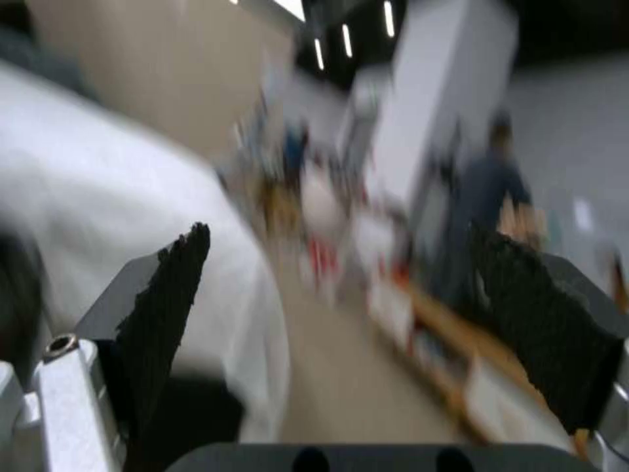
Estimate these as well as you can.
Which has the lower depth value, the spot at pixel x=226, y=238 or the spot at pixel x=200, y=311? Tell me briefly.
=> The spot at pixel x=200, y=311, I think.
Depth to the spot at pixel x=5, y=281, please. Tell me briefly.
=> I'd say 18.9 in.
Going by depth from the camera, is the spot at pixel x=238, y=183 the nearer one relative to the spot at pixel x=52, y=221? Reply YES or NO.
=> NO
